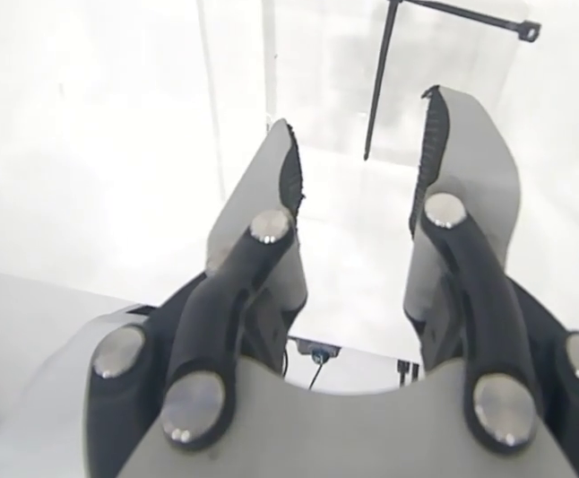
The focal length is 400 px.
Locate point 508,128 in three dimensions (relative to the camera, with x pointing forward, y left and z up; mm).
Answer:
(144, -88, 42)

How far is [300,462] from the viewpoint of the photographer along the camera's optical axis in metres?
0.064

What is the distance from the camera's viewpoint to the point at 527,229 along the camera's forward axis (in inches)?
7.05

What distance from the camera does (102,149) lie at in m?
0.245

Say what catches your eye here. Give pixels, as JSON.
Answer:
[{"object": "clear stand", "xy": [233, 56]}, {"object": "zip tie", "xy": [379, 73]}]

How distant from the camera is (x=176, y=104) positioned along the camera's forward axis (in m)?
0.201

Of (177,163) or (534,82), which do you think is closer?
(534,82)

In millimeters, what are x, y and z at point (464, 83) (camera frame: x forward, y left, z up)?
(137, -67, 58)

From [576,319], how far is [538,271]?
0.147 feet

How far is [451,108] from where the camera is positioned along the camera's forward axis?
3.81 inches

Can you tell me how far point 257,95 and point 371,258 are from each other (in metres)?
0.112

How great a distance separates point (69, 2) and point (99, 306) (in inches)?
59.36

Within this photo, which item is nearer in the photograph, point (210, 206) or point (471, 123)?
point (471, 123)

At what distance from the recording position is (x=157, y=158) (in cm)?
23.5

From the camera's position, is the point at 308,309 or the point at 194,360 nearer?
the point at 194,360

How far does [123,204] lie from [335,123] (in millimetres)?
158

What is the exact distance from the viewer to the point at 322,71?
0.514 ft

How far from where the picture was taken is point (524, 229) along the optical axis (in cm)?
18.0
